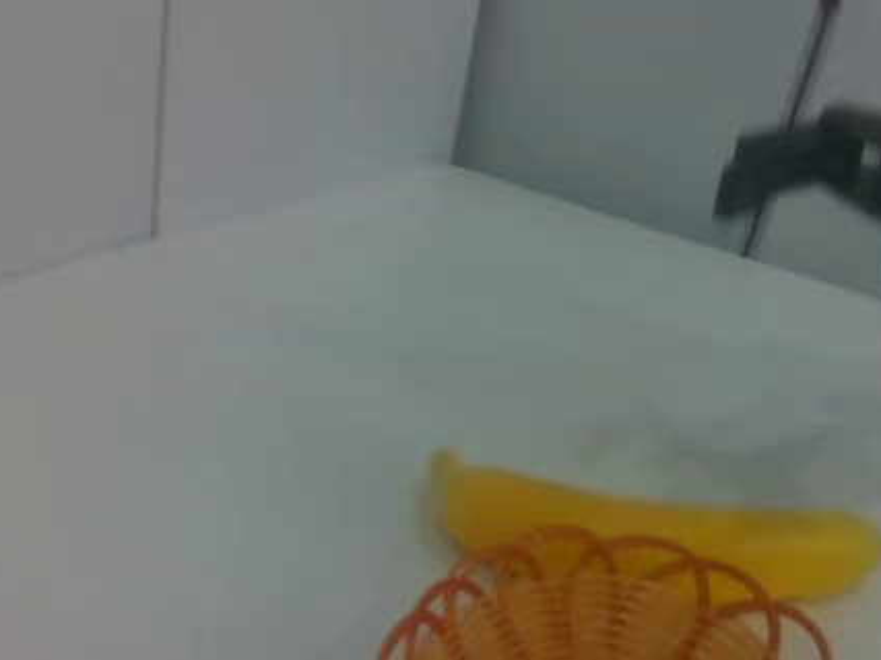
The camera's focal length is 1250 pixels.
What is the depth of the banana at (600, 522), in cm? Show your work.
Actual size ≈ 17.5 cm
Endpoints: (435, 496), (875, 566)
Size in the image = √((875 − 435)² + (566 − 496)²) = 446 px
Depth = focal length × actual size / size in the image = 1250 × 17.5 / 446 = 49.0 cm
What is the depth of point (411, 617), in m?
0.34
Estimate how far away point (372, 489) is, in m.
0.51
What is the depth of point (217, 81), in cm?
70.5
